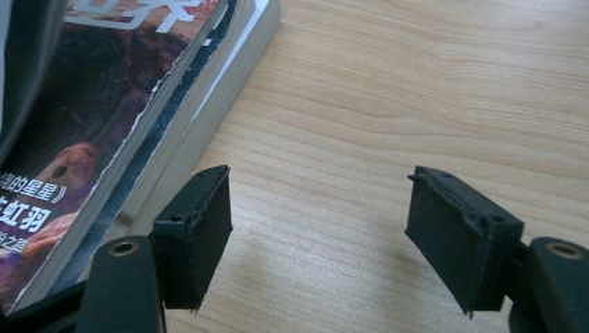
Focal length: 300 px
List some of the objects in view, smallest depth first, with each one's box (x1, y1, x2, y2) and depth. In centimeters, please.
- thick paperback book: [51, 0, 236, 293]; 10.8 cm
- thick paperback book: [0, 0, 226, 312]; 12.6 cm

